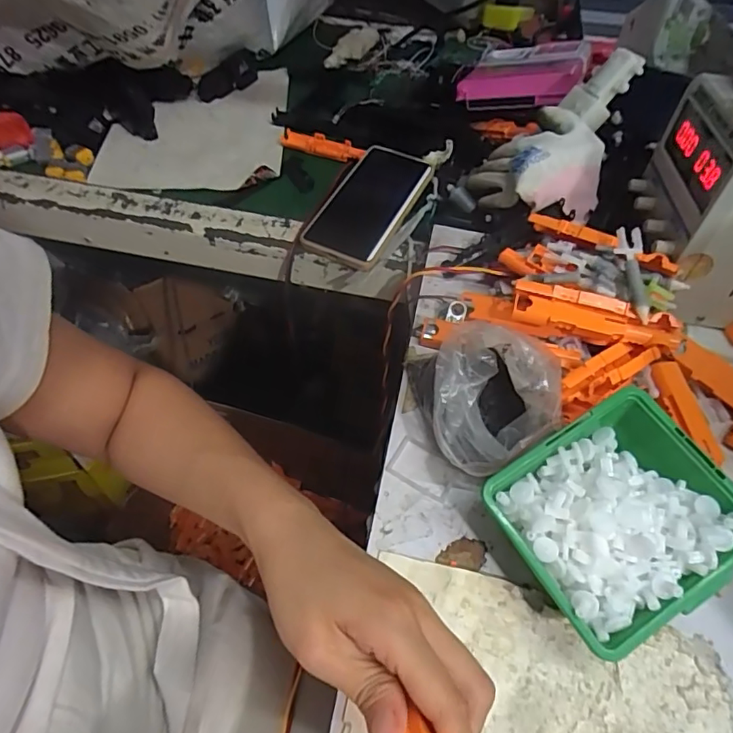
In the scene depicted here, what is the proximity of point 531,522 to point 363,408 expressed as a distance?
0.80 m

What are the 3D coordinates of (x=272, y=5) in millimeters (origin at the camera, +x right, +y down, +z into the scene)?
(-121, -463, 676)

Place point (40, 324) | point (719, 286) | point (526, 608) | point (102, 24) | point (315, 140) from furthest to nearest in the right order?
point (315, 140)
point (102, 24)
point (719, 286)
point (526, 608)
point (40, 324)

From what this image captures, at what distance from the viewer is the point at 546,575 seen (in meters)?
0.29

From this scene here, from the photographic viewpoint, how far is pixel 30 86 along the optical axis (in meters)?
0.60

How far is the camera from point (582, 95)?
0.49 m

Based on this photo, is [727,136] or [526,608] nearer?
[526,608]

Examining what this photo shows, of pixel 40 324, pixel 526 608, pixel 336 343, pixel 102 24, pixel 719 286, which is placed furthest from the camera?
pixel 336 343

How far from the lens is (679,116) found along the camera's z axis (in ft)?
1.38

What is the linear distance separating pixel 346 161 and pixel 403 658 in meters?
0.53

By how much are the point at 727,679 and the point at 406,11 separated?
88.1 centimetres

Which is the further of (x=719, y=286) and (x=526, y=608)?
(x=719, y=286)

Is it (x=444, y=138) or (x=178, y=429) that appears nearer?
(x=178, y=429)

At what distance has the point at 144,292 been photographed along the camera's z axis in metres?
0.90

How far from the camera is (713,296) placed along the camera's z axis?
406 mm

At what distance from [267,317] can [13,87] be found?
54.4 cm

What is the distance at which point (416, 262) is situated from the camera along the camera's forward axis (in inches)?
19.85

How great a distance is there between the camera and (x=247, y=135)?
0.63 m

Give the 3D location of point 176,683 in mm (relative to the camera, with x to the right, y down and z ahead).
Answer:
(-127, 213, 354)

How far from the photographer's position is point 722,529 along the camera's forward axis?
29.2 cm

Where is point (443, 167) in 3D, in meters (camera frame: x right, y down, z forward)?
(0.087, -0.223, 0.593)

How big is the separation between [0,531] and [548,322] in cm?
35.2

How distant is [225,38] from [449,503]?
2.059 ft
